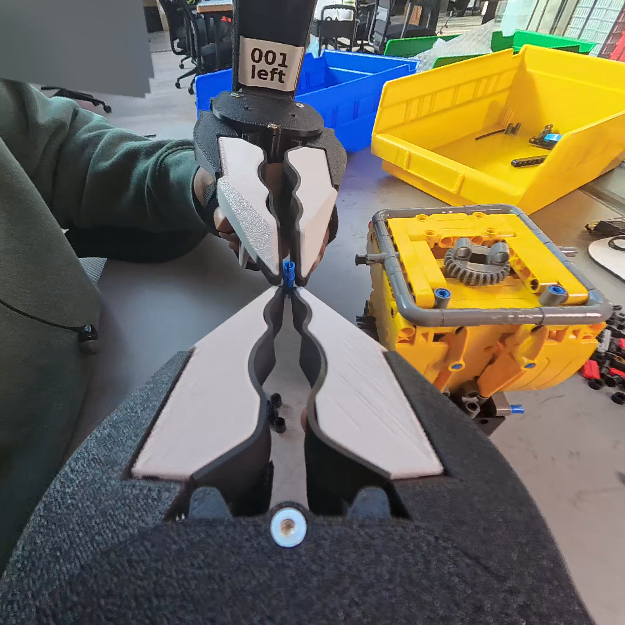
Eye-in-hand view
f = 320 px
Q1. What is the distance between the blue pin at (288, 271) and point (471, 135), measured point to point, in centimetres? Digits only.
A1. 55

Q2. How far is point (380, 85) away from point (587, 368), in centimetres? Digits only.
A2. 45

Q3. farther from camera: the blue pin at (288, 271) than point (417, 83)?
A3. Nope

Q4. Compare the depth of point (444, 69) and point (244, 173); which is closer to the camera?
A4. point (244, 173)

